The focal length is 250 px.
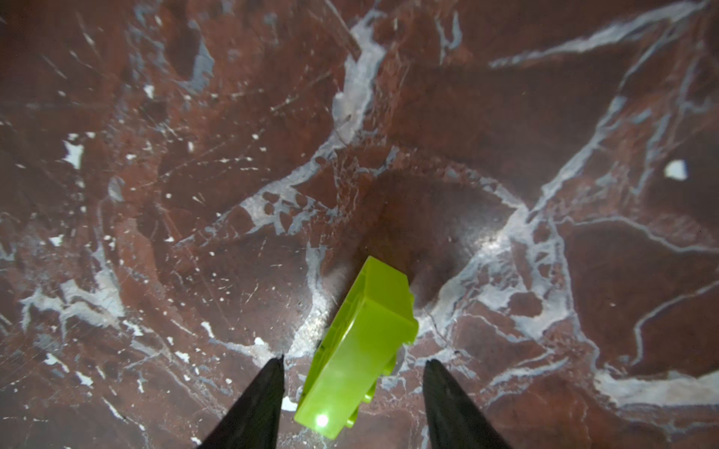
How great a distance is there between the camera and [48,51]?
0.10 m

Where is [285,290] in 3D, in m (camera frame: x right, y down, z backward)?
(-0.031, 0.029, -0.122)

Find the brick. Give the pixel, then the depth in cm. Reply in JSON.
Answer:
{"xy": [361, 346], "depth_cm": 8.8}

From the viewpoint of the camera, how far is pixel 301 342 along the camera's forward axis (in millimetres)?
130

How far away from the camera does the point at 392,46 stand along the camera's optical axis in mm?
88

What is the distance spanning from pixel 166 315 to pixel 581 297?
200 millimetres

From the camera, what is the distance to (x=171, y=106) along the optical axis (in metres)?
0.10

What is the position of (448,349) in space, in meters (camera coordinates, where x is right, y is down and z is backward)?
(0.047, 0.055, -0.121)

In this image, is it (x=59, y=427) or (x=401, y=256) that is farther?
(x=59, y=427)

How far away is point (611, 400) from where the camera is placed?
118 mm

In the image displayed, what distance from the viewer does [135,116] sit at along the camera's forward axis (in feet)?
0.35

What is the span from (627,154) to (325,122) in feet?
0.35

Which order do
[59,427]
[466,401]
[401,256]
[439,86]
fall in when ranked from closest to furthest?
[466,401]
[439,86]
[401,256]
[59,427]

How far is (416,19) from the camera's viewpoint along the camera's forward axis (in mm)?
85

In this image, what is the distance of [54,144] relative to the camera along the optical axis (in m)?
0.12

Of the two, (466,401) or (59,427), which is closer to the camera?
(466,401)

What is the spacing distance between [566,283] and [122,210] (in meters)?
0.20

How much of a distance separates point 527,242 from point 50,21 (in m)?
0.21
